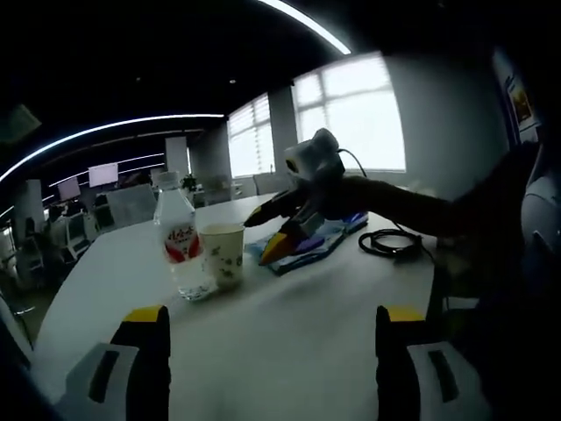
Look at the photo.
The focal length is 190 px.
1. Please tell me the depth of the red label seen at (x=178, y=246) as seen from the camera.
1. 0.10 m 2. 0.05 m 3. 0.20 m 4. 0.41 m
3. 0.20 m
2. Is the printed paper cup seen at (x=222, y=254) or point (x=352, y=120) the nearer one?
1. point (x=352, y=120) 2. the printed paper cup seen at (x=222, y=254)
2. the printed paper cup seen at (x=222, y=254)
3. How far off is point (x=276, y=131) from whoever took this picture?
1. 3.23 m 2. 5.36 m
1. 3.23 m
4. Which object has the greater depth, point (x=200, y=132) or point (x=358, y=282)?
1. point (x=200, y=132) 2. point (x=358, y=282)
1. point (x=200, y=132)
